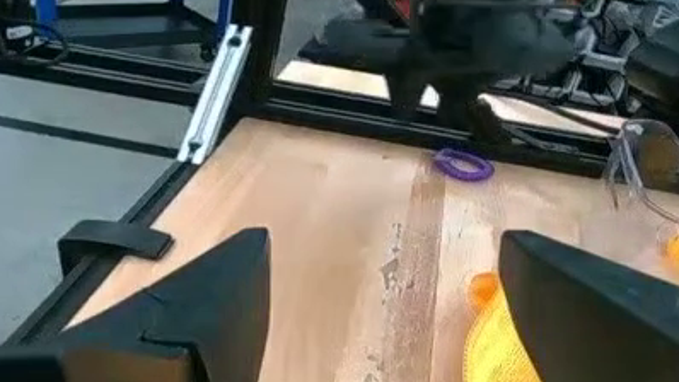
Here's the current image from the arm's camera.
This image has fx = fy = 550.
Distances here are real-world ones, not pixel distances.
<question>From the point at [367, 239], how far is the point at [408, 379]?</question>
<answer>11.5 centimetres</answer>
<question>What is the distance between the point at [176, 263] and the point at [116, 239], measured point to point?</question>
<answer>4.1 centimetres</answer>
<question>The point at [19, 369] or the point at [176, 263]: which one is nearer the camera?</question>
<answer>the point at [19, 369]</answer>
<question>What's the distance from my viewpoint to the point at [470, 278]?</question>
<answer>38.2 centimetres</answer>
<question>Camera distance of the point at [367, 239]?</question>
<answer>39.9 centimetres</answer>
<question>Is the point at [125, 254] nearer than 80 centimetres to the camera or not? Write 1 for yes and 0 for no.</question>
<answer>1</answer>
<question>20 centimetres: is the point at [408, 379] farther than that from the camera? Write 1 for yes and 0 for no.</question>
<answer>1</answer>
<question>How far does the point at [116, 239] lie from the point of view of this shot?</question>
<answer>34.9 centimetres</answer>
